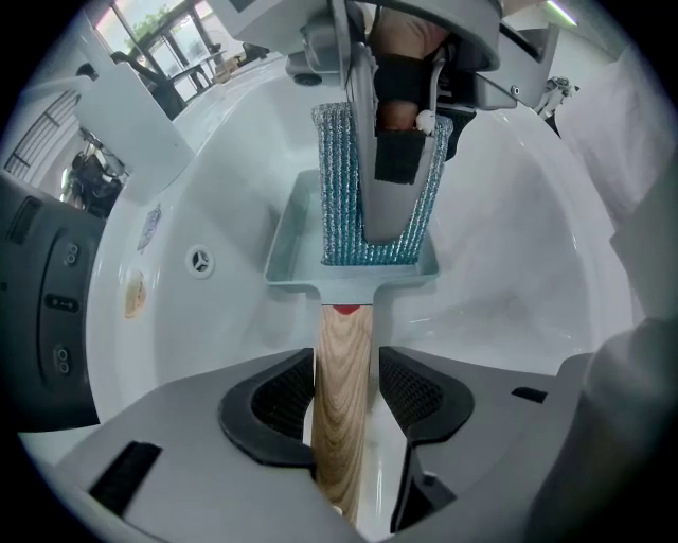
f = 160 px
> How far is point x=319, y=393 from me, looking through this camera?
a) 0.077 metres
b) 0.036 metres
a
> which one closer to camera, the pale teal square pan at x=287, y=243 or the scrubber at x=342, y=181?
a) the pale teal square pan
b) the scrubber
b
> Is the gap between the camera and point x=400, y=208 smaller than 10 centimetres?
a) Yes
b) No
a
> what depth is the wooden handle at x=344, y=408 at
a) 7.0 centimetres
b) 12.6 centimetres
a
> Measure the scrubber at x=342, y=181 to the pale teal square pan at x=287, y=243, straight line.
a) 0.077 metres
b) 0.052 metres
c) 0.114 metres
c
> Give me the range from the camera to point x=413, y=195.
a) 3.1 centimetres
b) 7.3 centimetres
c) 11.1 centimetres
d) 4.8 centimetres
b
